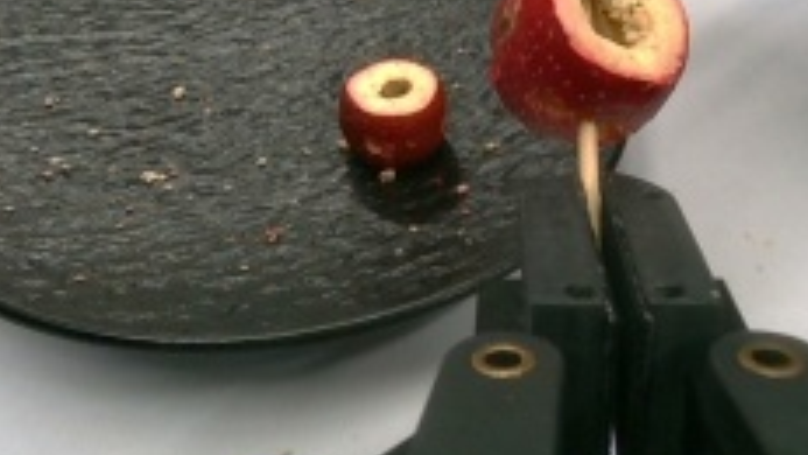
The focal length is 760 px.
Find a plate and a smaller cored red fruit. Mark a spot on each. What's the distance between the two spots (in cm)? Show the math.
Plate: at (124, 180), depth ≈ 20.2 cm
Smaller cored red fruit: at (393, 110), depth ≈ 20.5 cm
Offset in the image plane ≈ 7.4 cm
Depth offset = 20.5 − 20.2 = 0.3 cm
Total distance = √(offset in the image plane² + depth offset²) = √(7.4² + 0.3²) = 7.4 cm
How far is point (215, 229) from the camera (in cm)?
19.1
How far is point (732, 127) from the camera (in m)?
0.26
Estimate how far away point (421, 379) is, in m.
0.18
